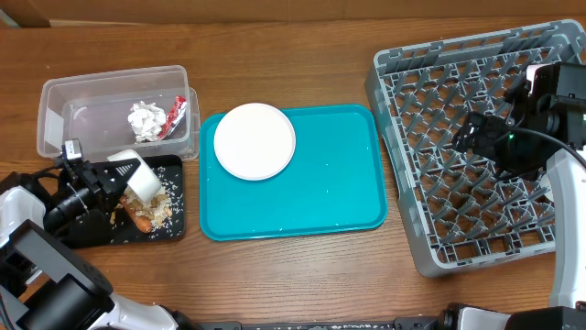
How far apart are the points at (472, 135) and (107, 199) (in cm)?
62.8
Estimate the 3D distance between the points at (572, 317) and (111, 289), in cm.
48.9
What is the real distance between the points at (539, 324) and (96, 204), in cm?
67.7
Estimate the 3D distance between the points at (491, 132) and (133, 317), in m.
0.59
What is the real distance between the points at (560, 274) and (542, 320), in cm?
5.5
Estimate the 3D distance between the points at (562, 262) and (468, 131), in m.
0.27
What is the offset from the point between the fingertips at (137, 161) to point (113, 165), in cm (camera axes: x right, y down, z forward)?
-3.5, 0.7, -2.8
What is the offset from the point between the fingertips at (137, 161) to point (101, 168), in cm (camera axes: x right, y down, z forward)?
-4.9, 1.2, -4.3
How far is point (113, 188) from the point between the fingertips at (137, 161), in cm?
7.7
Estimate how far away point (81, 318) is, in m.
0.47
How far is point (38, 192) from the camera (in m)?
0.64
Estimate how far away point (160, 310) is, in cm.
68.0
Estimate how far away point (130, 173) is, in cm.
76.6
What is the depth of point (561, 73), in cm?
53.2
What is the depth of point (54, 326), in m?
0.45
